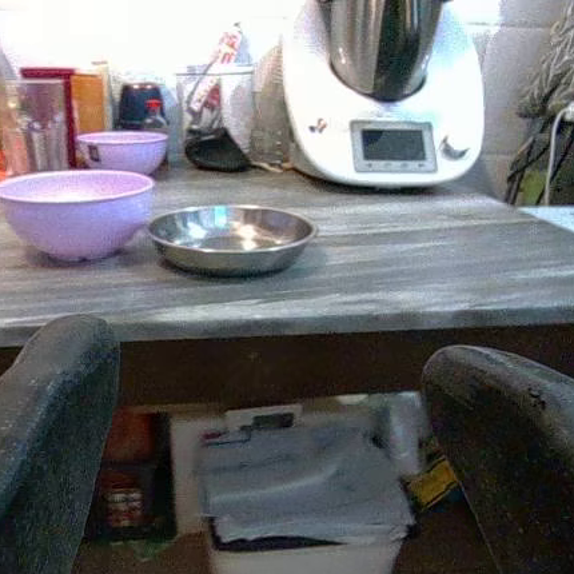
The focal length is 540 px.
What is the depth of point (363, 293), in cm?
43.4
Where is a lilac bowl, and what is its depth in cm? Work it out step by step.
Location: (72, 214)
Edge pixels: (7, 219), (148, 211)
Size in the image = sqrt((148 - 7)^2 + (219 - 211)^2) = 141 px
Real size ≈ 12.1 cm
Depth = focal length * real size / size in the image = 540 * 12.1 / 141 = 46.3 cm
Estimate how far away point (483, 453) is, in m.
0.08
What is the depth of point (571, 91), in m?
0.87
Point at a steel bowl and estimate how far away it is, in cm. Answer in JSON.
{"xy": [220, 239], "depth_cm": 53.8}
